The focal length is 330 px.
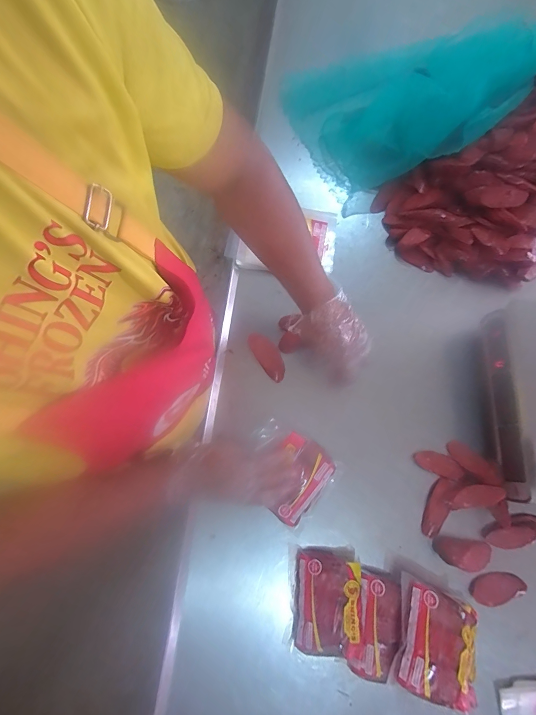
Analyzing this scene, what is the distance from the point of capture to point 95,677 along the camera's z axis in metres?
1.109

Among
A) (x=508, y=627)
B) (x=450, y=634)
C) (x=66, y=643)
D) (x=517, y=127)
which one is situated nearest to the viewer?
(x=450, y=634)

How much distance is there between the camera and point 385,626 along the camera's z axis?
0.510m

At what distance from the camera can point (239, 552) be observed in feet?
1.883

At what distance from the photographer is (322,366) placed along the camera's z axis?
0.642 m

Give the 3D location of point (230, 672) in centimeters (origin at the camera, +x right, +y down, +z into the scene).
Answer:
(-5.8, 48.7, 51.3)

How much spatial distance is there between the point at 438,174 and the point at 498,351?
403mm

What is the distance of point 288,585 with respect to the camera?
1.809 feet

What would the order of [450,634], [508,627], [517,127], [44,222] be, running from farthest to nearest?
1. [517,127]
2. [508,627]
3. [450,634]
4. [44,222]

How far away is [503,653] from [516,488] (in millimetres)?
259

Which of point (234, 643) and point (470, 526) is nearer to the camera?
point (234, 643)

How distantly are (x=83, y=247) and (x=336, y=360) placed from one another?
456mm

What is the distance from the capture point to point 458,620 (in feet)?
1.599

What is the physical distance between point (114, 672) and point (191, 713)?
2.906 feet

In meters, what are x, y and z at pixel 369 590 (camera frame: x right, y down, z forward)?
(0.163, 0.374, 0.533)

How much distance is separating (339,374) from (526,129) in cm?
59.4

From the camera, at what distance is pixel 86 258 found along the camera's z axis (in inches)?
10.06

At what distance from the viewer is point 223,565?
0.567 m

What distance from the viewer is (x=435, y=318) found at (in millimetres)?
709

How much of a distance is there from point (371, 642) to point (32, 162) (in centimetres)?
69.4

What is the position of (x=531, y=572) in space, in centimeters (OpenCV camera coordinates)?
(45.5, 37.1, 57.3)

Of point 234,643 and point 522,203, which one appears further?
point 522,203

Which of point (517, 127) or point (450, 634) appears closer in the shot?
point (450, 634)
